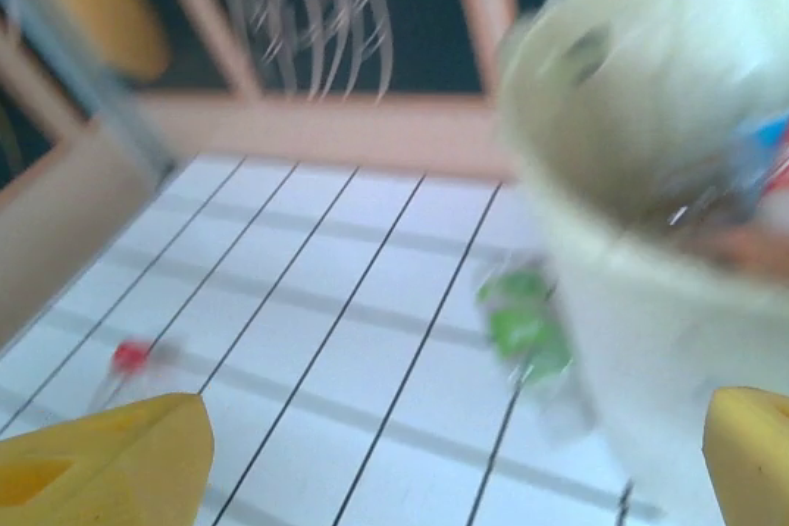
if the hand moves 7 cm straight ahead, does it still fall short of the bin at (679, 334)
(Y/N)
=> Y
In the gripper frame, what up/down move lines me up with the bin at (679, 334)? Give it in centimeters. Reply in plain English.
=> It's 5.3 cm down in the gripper's frame.
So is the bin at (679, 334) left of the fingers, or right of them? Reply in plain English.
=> right
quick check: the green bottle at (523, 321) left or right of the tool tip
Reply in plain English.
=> Right for the green bottle at (523, 321).
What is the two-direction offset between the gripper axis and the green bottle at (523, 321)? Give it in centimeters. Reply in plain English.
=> Move 6.1 cm right and 21.5 cm down.
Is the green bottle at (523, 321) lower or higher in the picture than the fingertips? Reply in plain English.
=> In the picture, the green bottle at (523, 321) appears higher than the fingertips.
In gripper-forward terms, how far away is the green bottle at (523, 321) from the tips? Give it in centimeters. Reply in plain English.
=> 30.6 cm forward.
